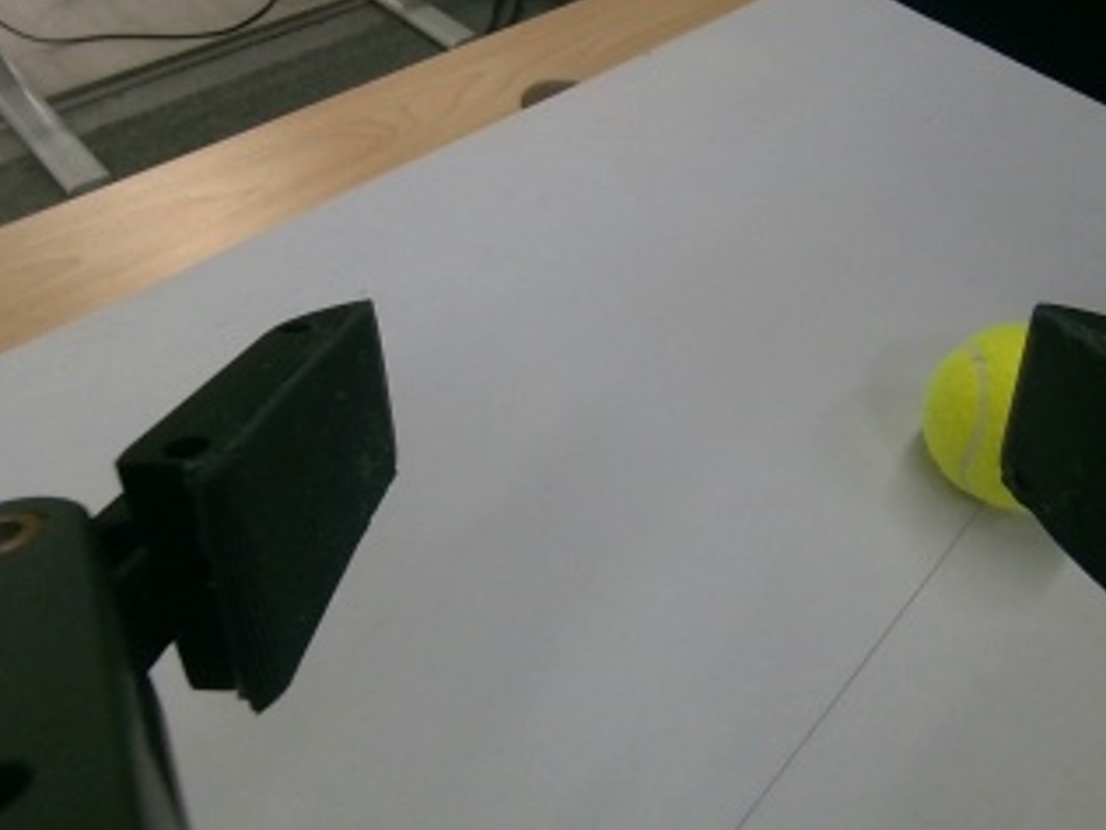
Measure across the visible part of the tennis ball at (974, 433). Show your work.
True span ≈ 5.7 cm
Edge pixels: (974, 334), (974, 495)
Span in the image = 495 − 334 = 161 px
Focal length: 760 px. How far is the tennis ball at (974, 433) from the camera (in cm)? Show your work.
Depth = focal length × true span ÷ span in the image = 760 × 5.7 ÷ 161 = 26.9 cm
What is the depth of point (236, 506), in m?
0.067
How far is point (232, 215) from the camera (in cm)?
37.1
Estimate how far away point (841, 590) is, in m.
0.260
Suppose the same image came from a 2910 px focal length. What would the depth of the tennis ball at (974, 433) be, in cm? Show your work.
Depth = focal length × true span ÷ span in the image = 2910 × 5.7 ÷ 161 = 103.0 cm
